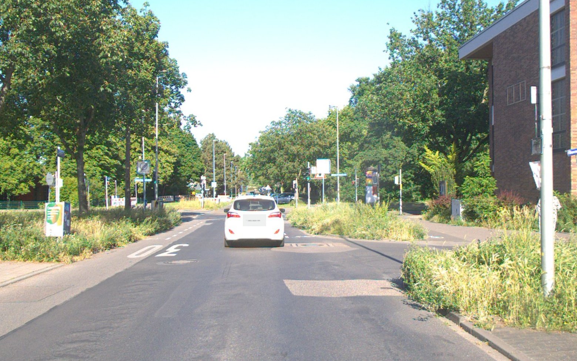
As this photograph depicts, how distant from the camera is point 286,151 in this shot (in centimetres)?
7329

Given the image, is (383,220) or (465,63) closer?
(383,220)

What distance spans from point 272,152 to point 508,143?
4572cm

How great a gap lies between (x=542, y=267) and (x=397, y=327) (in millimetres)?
1964

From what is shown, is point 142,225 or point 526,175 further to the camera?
point 526,175

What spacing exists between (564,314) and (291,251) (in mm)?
10171

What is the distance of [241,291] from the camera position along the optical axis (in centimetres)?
912

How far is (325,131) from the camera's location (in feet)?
249

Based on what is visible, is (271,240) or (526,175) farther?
(526,175)

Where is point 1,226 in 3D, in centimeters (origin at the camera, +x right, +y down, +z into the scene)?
(-842, 128, 1736)

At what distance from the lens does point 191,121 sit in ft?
119

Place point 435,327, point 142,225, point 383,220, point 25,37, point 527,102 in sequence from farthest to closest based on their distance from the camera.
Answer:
point 527,102, point 142,225, point 383,220, point 25,37, point 435,327

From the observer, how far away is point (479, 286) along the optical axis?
7.42 metres

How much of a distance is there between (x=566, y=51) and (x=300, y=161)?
169ft

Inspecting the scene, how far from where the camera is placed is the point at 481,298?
718 centimetres

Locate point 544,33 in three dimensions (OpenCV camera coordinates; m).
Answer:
(3.02, -1.66, 7.15)

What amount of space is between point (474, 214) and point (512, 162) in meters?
6.88

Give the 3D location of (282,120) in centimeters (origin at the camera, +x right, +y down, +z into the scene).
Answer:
(-78, -733, 7660)

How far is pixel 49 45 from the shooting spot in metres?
14.6

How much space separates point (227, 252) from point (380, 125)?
106 ft

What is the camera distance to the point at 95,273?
12.0 m

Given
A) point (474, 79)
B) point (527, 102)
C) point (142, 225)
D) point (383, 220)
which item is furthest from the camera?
point (474, 79)

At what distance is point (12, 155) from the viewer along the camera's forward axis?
240ft
